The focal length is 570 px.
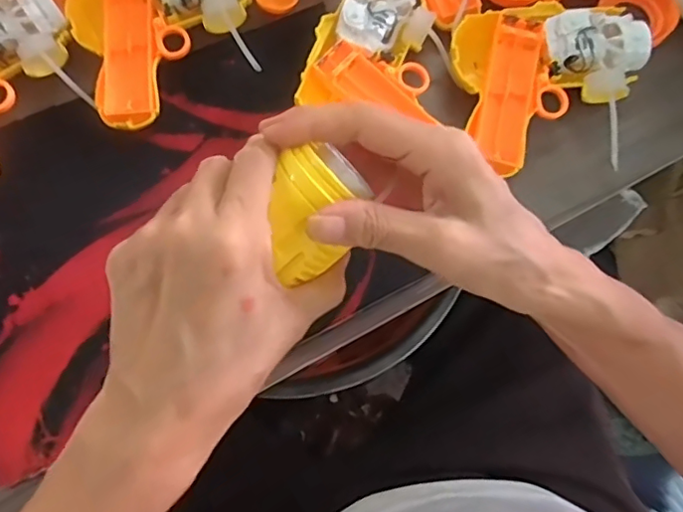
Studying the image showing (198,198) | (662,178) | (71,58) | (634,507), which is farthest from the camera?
(662,178)

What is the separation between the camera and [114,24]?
1.293 ft

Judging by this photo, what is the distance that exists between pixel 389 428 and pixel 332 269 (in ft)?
1.053

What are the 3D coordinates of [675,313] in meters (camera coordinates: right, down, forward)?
(0.395, 0.063, 0.694)

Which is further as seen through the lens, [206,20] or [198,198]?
[206,20]

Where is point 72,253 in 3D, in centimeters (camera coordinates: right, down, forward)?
(-18.3, -0.4, 38.4)

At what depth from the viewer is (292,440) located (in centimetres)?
56.6

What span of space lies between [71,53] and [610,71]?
0.388 m

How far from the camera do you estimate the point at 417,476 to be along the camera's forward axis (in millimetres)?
481

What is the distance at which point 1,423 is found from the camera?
14.08 inches

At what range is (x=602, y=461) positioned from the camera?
1.577 feet

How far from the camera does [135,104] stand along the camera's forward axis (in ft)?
1.273

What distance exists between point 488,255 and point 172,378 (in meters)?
0.133

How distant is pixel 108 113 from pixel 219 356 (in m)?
0.243

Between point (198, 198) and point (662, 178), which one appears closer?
point (198, 198)

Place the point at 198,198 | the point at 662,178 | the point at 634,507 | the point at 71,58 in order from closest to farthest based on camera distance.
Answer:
the point at 198,198, the point at 71,58, the point at 634,507, the point at 662,178

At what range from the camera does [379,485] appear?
1.584 feet

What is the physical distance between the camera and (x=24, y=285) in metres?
0.377

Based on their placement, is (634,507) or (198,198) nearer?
(198,198)

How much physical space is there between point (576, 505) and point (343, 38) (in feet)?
1.266

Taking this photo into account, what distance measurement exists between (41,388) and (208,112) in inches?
8.35

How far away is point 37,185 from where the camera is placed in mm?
396

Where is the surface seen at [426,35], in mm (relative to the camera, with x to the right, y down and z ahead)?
(63, -166, 407)
